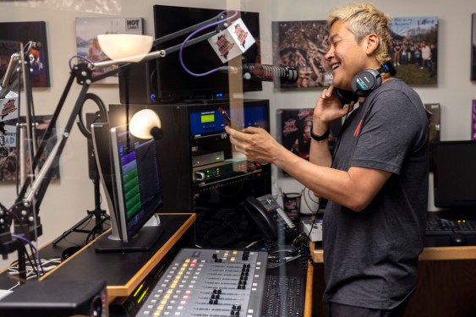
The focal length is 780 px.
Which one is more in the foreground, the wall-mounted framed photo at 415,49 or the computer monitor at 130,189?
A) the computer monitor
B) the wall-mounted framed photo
A

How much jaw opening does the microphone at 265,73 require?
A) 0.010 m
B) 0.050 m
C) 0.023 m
B

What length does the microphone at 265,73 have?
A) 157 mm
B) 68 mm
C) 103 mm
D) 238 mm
D

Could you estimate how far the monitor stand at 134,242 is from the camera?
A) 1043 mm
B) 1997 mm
B

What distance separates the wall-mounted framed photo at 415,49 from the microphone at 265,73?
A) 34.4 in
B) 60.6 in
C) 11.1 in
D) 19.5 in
A

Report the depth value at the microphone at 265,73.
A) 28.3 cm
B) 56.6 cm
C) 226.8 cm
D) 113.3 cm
C

